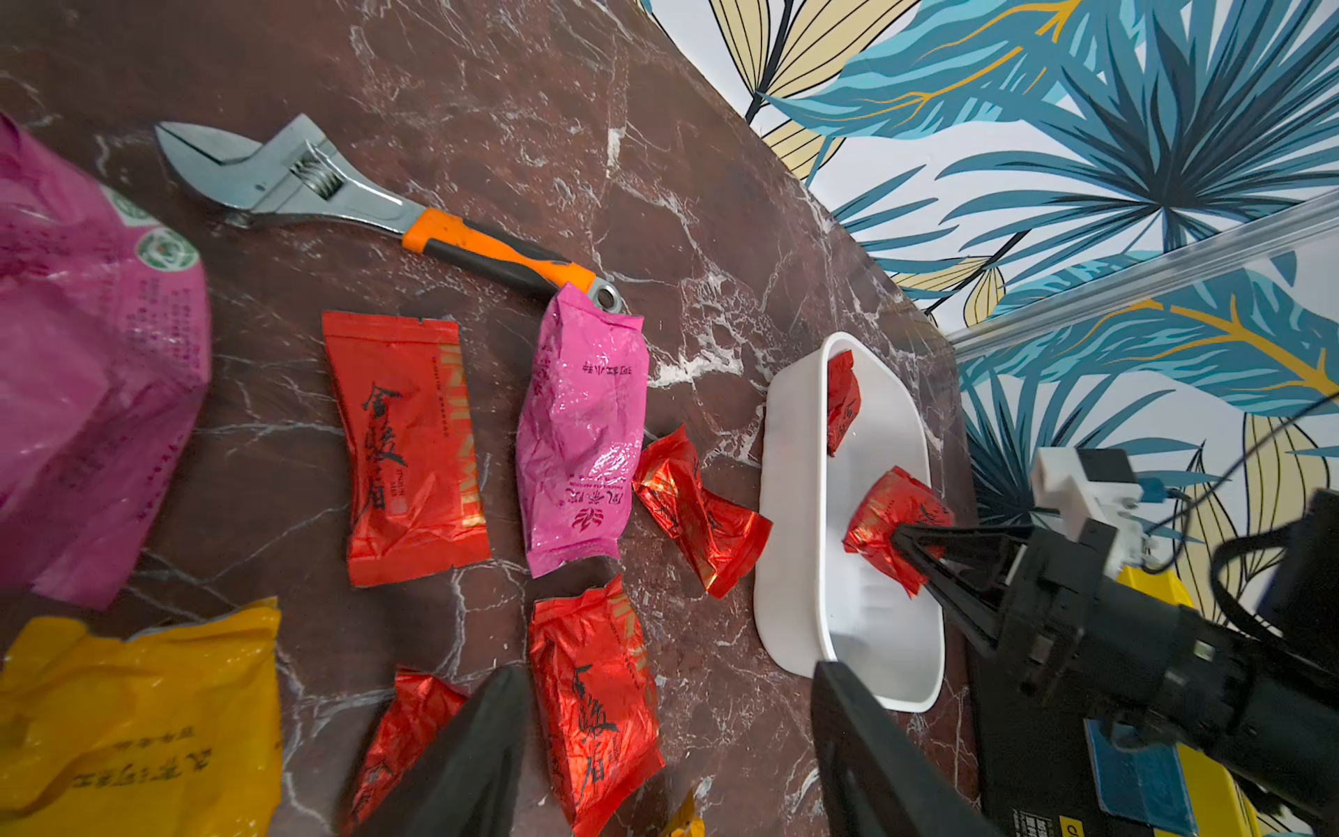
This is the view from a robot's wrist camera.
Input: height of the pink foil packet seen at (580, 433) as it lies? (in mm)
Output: 48
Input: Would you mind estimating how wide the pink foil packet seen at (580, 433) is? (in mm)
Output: 63
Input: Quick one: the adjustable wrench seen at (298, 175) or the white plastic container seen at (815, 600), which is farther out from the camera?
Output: white plastic container
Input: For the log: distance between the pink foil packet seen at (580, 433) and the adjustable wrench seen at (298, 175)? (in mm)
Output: 156
